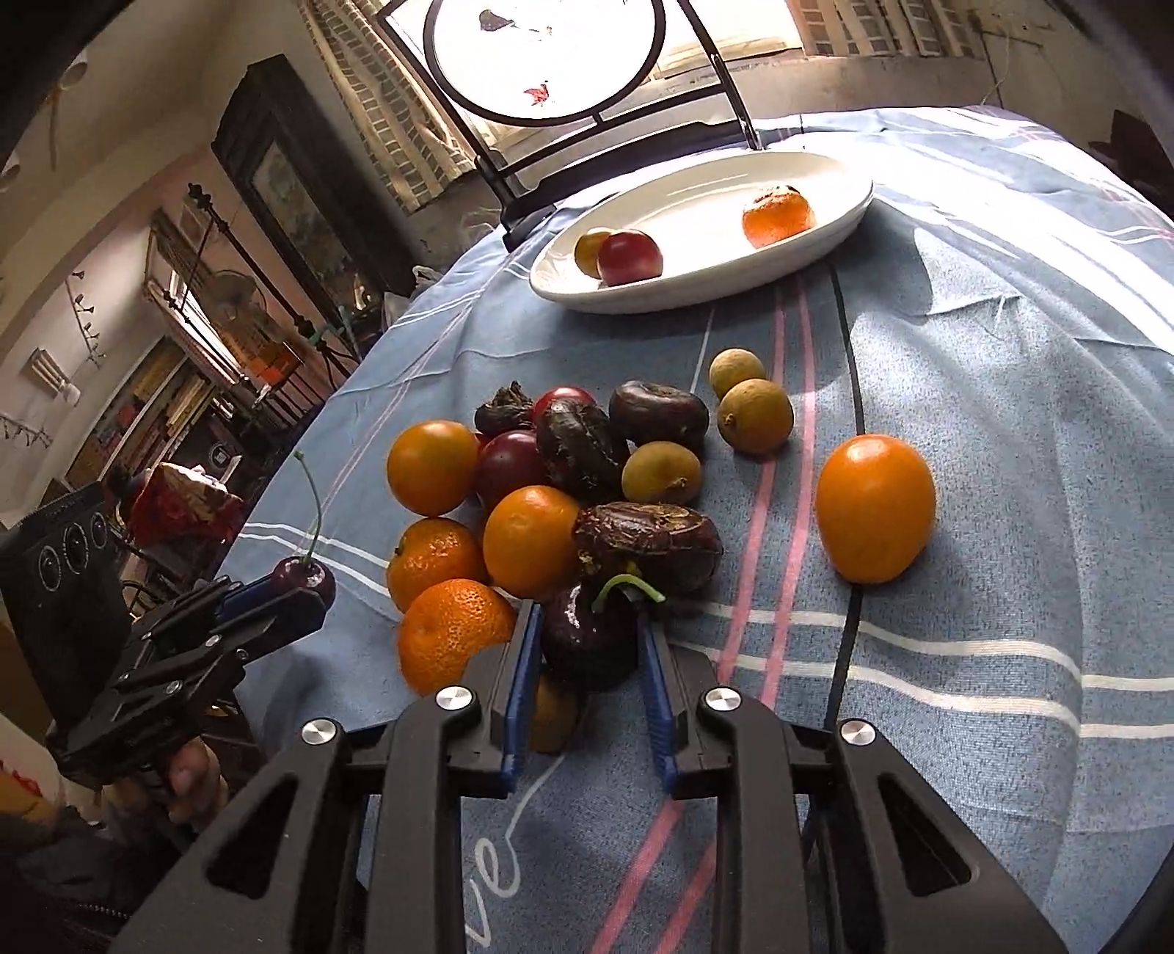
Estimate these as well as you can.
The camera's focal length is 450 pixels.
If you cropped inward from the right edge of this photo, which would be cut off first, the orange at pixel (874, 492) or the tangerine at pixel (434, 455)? the orange
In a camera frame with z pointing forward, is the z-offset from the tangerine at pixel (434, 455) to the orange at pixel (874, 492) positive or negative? negative
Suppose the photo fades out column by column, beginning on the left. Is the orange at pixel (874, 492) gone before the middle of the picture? no
